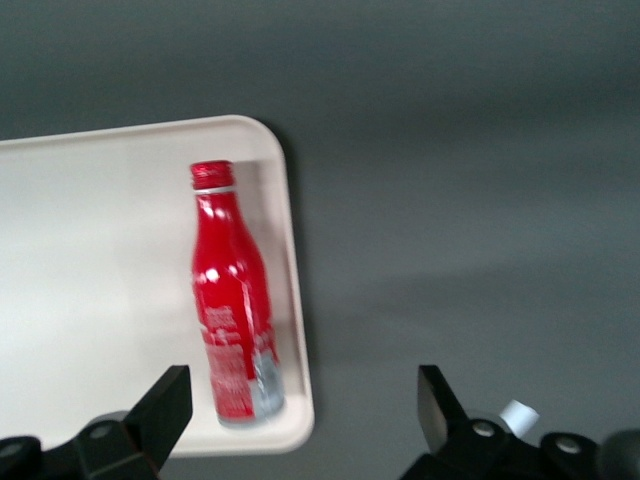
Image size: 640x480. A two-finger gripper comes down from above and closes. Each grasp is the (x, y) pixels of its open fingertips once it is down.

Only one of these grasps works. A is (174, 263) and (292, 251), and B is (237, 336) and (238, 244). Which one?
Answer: A

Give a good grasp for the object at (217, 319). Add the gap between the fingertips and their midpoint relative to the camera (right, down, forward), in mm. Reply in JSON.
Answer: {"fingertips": [[191, 296], [285, 286]], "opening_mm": 71, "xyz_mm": [-64, 38, 285]}

